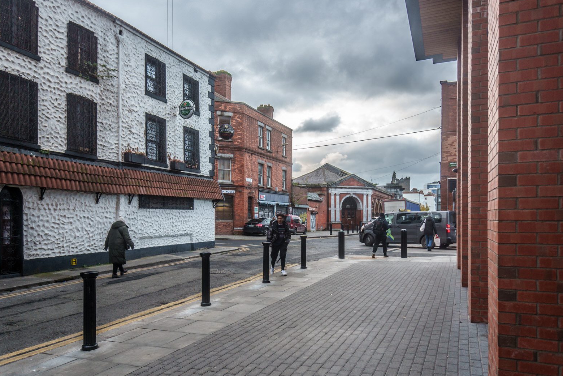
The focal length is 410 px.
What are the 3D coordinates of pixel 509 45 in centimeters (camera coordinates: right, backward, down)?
(142, -257, -89)

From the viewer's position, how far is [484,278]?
551 cm

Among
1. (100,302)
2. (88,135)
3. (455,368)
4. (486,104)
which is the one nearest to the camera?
(455,368)

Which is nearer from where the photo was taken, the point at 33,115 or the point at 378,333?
the point at 378,333

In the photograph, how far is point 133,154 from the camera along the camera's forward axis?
49.0 feet

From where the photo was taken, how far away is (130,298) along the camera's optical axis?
8.15 meters

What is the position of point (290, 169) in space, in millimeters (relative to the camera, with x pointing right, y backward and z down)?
(866, -39758, -1763)

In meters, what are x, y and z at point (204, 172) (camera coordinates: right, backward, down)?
(-3.68, -19.58, -0.75)

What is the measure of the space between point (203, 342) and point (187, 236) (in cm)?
1349

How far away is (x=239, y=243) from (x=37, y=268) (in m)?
12.7

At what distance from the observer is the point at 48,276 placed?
10.9 metres

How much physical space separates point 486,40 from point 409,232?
16111 mm

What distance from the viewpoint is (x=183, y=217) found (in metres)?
18.0

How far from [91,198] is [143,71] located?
18.3 ft

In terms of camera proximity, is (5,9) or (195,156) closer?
(5,9)

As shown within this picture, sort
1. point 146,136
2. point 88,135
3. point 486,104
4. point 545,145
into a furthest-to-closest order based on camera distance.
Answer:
point 146,136, point 88,135, point 486,104, point 545,145

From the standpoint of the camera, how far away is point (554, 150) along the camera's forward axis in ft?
7.94

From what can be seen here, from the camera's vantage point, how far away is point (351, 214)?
2094 inches

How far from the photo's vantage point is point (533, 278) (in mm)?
2456

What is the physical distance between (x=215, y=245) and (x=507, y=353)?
19.1 meters

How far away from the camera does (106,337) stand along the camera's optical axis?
5525 mm

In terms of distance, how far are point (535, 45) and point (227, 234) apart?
29.5 meters

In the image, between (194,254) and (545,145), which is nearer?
(545,145)
